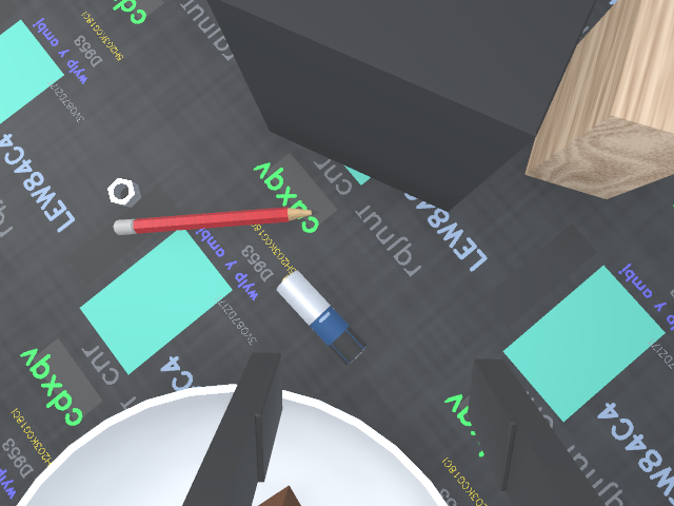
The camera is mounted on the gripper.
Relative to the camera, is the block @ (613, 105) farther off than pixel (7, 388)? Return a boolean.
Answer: false
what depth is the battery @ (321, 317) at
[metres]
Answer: 0.188 m
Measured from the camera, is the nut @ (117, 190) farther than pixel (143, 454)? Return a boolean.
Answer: true
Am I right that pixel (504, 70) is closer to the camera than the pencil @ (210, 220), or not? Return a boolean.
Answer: true
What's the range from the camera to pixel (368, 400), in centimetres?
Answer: 19.7 cm
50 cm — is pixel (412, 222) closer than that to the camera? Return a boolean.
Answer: true
